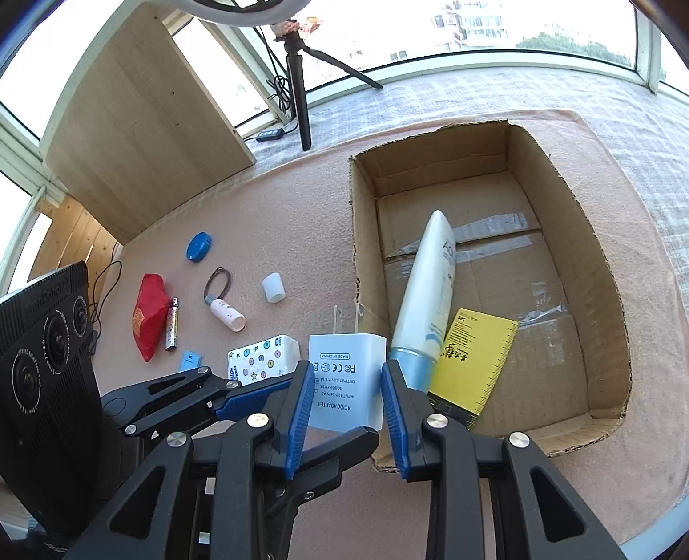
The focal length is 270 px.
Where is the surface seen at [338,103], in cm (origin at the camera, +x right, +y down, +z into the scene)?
(-1.1, -33.0, 43.7)

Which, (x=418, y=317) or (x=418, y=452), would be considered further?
(x=418, y=317)

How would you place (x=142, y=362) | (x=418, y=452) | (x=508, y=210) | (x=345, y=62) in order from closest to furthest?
(x=418, y=452)
(x=508, y=210)
(x=142, y=362)
(x=345, y=62)

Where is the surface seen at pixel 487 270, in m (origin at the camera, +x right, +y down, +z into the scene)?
(0.119, -0.009, 0.207)

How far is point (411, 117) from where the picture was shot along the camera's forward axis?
34.1 centimetres

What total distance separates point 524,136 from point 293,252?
26.9 cm

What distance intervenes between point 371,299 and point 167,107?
475mm

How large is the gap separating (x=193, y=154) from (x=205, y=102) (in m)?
0.113

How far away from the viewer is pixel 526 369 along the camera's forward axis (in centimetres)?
16.2

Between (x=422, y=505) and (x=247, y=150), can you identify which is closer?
(x=422, y=505)

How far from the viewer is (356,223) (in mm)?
209

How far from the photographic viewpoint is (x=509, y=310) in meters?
0.187

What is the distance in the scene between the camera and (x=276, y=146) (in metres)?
0.438

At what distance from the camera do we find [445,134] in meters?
0.217

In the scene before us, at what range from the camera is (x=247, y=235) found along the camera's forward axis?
357 millimetres

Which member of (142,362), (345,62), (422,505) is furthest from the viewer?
(345,62)

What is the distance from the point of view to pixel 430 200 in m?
0.257

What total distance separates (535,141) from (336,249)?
0.222 metres

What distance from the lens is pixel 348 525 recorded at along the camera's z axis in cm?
16.0

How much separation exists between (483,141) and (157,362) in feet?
1.665

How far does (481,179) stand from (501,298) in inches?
5.10

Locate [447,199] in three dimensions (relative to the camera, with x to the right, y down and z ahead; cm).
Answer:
(10.1, -8.1, 25.1)
